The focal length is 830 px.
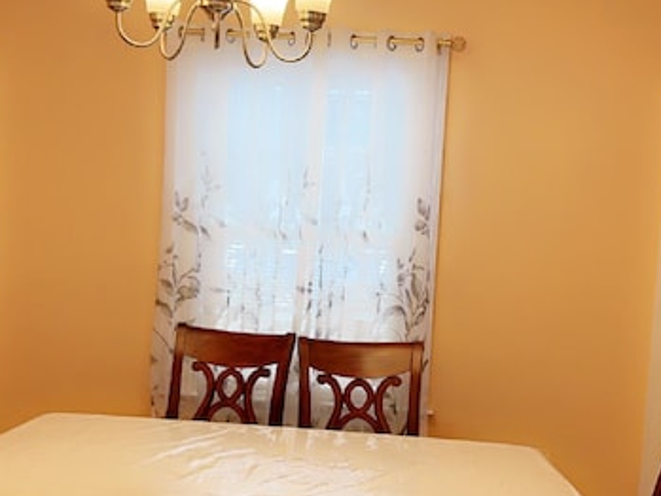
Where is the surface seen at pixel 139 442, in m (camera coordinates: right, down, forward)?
(-0.53, 0.54, 2.26)

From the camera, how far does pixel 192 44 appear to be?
123 inches

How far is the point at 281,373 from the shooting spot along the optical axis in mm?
2659

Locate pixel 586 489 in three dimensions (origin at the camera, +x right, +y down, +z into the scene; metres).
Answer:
(1.00, 0.95, 3.23)

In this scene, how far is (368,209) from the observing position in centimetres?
313

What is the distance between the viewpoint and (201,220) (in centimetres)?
316

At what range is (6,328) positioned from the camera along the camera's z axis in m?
3.31

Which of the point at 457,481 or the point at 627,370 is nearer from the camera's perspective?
the point at 457,481

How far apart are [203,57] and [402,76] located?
75cm

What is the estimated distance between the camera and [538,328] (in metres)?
3.21

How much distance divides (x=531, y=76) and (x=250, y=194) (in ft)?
3.76

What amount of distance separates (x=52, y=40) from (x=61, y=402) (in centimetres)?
143

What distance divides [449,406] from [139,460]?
58.7 inches

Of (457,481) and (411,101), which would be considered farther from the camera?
(411,101)

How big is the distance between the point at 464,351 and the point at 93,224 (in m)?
1.55

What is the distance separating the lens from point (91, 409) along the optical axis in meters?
3.33

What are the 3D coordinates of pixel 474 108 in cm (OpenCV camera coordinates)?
(55, -53, 317)

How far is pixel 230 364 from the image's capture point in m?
2.70

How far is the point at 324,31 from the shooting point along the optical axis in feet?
10.2

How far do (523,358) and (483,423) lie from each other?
30 cm
